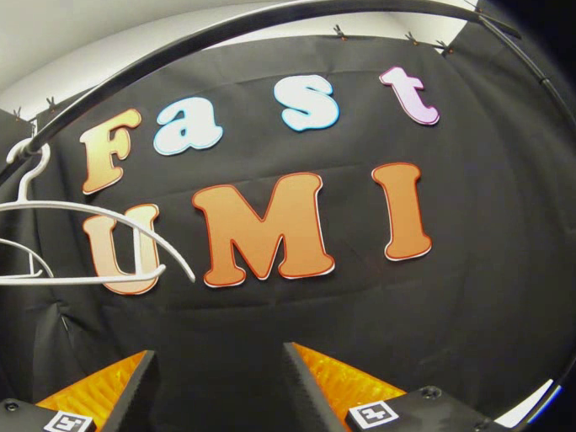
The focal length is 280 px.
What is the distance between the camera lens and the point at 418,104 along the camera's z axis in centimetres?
88.1

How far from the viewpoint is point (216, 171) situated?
0.817 m

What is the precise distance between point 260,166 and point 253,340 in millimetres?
603

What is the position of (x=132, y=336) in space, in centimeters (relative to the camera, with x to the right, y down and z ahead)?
(-50.7, 47.2, 72.0)

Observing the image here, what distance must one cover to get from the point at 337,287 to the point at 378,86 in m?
0.823

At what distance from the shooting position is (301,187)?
0.810 meters

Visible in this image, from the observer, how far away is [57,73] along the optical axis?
127.2cm

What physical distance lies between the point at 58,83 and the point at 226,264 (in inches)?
80.32

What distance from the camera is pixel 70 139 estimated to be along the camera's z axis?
2.761ft

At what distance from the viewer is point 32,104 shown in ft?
2.858

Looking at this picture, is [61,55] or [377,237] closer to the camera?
[377,237]

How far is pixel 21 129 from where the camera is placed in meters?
0.754

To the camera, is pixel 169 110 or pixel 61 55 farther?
pixel 61 55

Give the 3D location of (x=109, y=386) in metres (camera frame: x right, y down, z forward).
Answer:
(-0.070, 0.084, 0.074)

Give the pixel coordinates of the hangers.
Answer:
[48, 241]

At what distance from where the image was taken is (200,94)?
34.21 inches

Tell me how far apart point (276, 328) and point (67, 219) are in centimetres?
88.1

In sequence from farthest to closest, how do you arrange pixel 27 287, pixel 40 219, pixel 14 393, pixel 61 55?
pixel 61 55
pixel 40 219
pixel 27 287
pixel 14 393
